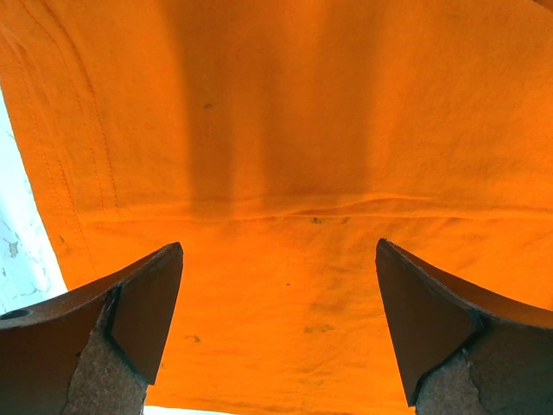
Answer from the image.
Kindly provide the distance between the spot at pixel (322, 371) and the spot at pixel (159, 347).
[A] 296 mm [B] 1135 mm [C] 151 mm [D] 579 mm
-> C
Which of these is closer to the viewer: the spot at pixel (322, 371) or the spot at pixel (159, 347)?
[A] the spot at pixel (159, 347) [B] the spot at pixel (322, 371)
-> A
Depth of the spot at pixel (264, 305) from the viewer?
[A] 636 mm [B] 210 mm [C] 304 mm [D] 440 mm
-> B
Which sits in front relative to the camera, the spot at pixel (231, 56) or the spot at pixel (42, 354)?
[A] the spot at pixel (42, 354) [B] the spot at pixel (231, 56)
-> A
Is the spot at pixel (502, 351) nearer than 150 mm to the camera or not?
[A] Yes [B] No
-> A
